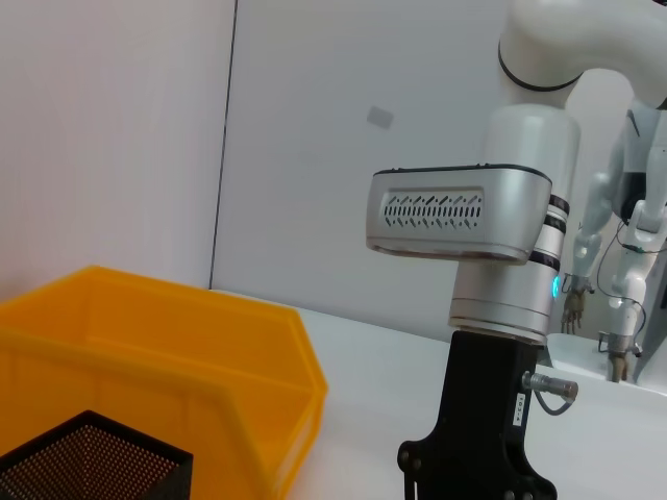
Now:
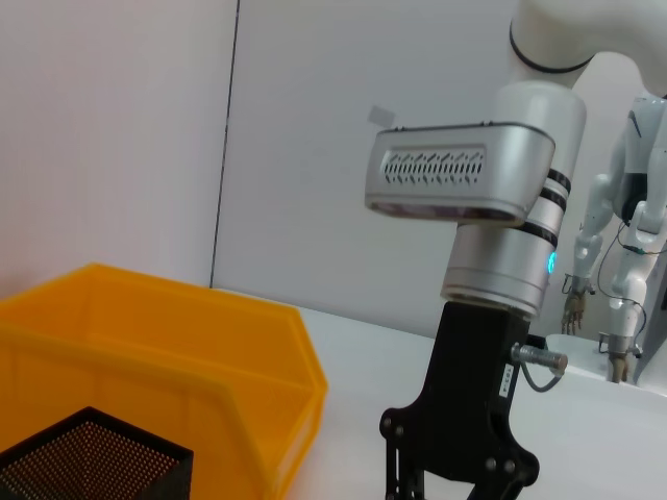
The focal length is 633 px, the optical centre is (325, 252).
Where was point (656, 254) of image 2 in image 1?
[655, 253]
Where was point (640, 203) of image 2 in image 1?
[639, 202]
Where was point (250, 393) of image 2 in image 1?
[250, 395]
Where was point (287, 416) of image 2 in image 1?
[287, 417]
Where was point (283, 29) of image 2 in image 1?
[282, 30]
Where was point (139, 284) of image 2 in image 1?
[138, 287]
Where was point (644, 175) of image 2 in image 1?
[643, 174]
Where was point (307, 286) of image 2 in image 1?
[307, 287]
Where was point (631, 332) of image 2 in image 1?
[630, 331]
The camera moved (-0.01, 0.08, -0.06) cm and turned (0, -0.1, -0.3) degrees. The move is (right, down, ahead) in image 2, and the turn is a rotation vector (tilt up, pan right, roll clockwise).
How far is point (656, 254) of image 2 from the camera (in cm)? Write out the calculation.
Same point in image 1: (655, 253)
Lens distortion: small
Corrected for the turn = (655, 253) rotated by (0, 0.1, 0.3) degrees = (656, 255)
Disparity in y = 255 - 254 = 1 px, too small to triangulate
Estimated depth: about 174.8 cm
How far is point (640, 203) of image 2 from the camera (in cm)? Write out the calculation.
Same point in image 1: (639, 202)
Lens distortion: small
Corrected for the turn = (639, 202) rotated by (0, 0.1, 0.3) degrees = (641, 204)
Disparity in x = 641 - 640 = 1 px, too small to triangulate
Estimated depth: about 180.2 cm
